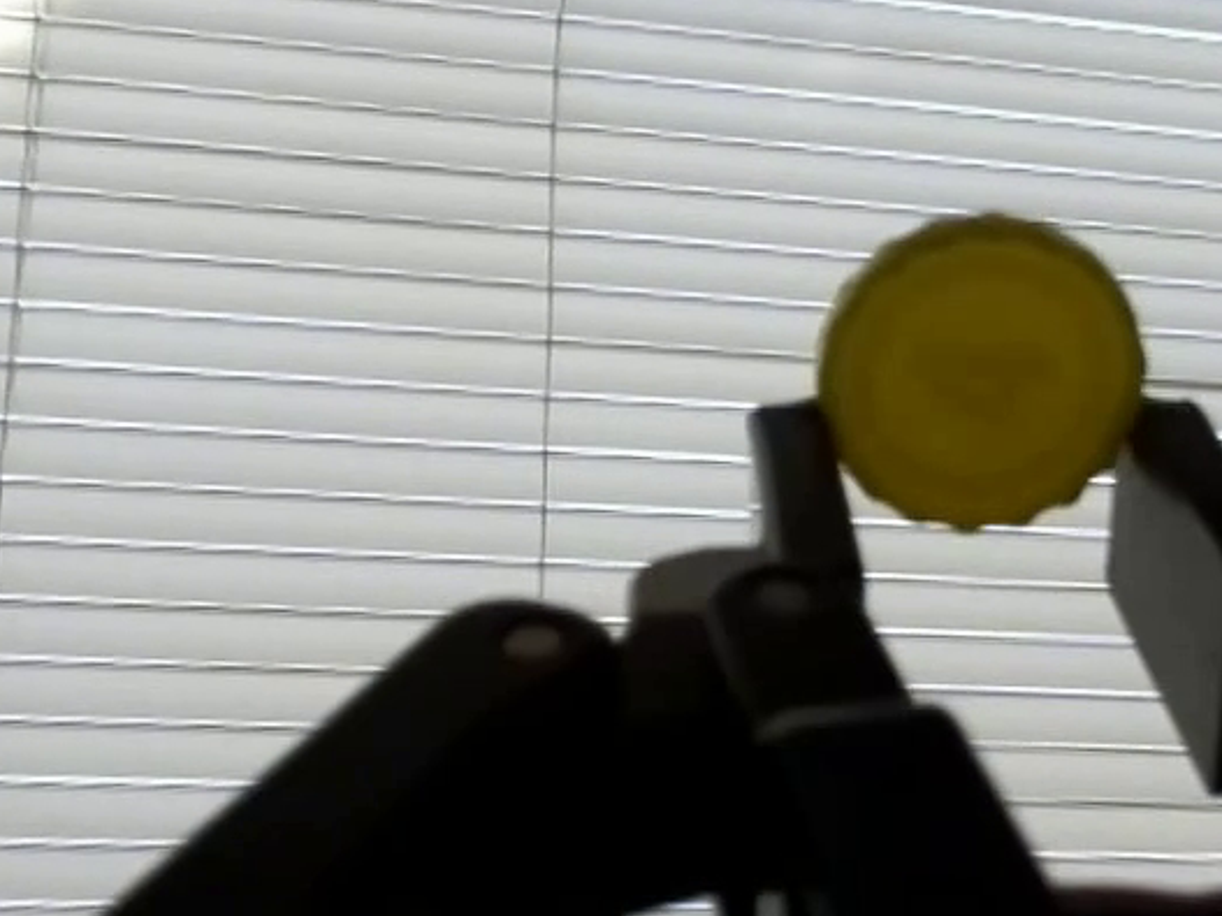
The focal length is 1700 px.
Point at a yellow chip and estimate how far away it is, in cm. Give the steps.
Pixel: (982, 372)
Edge pixels: (832, 428), (1133, 313)
Apparent span = sqrt((1133 - 832)^2 + (428 - 313)^2) = 322 px
Actual span ≈ 3.0 cm
Depth = focal length * actual span / apparent span = 1700 * 3.0 / 322 = 15.8 cm
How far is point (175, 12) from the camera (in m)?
0.629
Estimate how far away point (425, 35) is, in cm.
64.5
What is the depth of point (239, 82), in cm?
63.1
